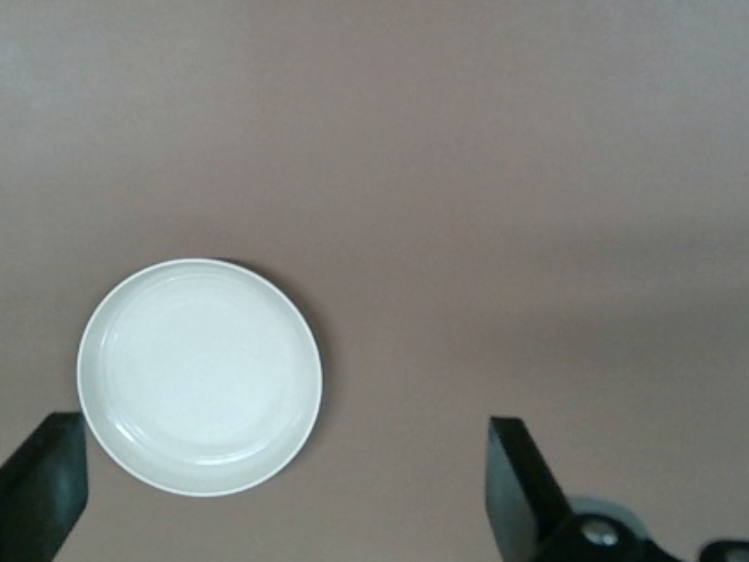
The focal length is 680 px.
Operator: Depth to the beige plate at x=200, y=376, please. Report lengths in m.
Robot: ~0.567 m.
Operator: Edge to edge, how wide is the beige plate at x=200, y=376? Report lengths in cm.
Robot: ~20.0 cm.
